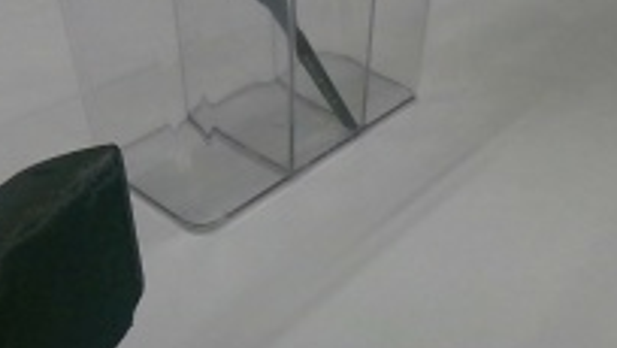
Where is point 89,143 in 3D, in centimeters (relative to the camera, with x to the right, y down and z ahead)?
(-8.2, -1.1, 26.4)

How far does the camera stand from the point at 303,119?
0.24 m

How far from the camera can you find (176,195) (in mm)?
222

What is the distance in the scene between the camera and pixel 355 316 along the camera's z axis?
0.20 metres

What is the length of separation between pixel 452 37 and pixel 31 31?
8.11 inches

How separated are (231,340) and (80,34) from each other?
0.11m

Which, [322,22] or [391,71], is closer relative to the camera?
[322,22]

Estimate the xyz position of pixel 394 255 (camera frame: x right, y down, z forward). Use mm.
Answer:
(29, 27, 216)

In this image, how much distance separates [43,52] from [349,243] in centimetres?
18.2

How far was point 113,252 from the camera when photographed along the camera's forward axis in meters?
0.08

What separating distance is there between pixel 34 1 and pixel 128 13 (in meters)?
0.19

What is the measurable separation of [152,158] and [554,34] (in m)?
0.24

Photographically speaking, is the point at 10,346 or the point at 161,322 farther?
the point at 161,322

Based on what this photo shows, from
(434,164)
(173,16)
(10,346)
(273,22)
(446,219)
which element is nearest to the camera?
(10,346)

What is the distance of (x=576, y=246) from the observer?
8.64 inches

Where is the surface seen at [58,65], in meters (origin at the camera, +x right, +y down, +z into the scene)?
(-0.108, -0.048, 0.309)

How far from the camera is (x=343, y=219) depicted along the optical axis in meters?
0.23

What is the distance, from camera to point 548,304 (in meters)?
0.20

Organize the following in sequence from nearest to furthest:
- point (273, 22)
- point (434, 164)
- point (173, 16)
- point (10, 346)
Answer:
point (10, 346), point (173, 16), point (273, 22), point (434, 164)

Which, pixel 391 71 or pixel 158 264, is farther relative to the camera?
pixel 391 71

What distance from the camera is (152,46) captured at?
0.19 metres

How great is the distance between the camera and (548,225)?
8.98 inches

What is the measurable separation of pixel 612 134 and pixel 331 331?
16.6 cm
